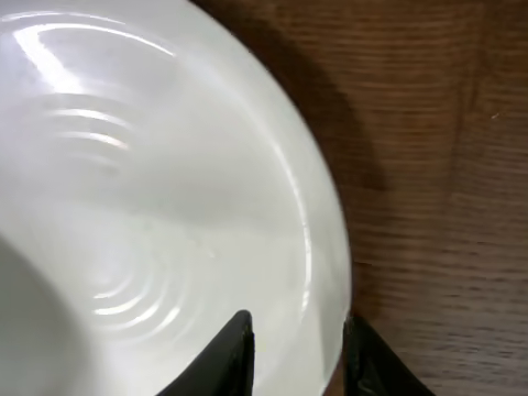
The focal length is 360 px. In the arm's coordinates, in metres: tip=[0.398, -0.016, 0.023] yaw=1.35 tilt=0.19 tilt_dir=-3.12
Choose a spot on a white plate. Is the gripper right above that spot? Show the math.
White plate: pixel (138, 220)
Going straight down, the gripper lands at: (301, 283)
Gap right in the picture: about -0.057 m
Gap up in the picture: about 0.019 m
Picture right, in the arm's axes = (cos(yaw), sin(yaw)) = (cos(1.35), sin(1.35)) = (0.219, 0.976)
Picture up, in the arm's axes = (-sin(yaw), cos(yaw)) = (-0.976, 0.219)
Move = gap right * picture right + gap up * picture up = -0.057 * (0.219, 0.976) + 0.019 * (-0.976, 0.219) = (-0.031, -0.051) m
Goal = tip + move = (0.398, -0.016) + (-0.031, -0.051) = (0.367, -0.067) m
Distance to move = sqrt((-0.031)^2 + (-0.051)^2) = 0.060 m
Lined up (within 0.02 m)? 0.060 >= 0.02, so no
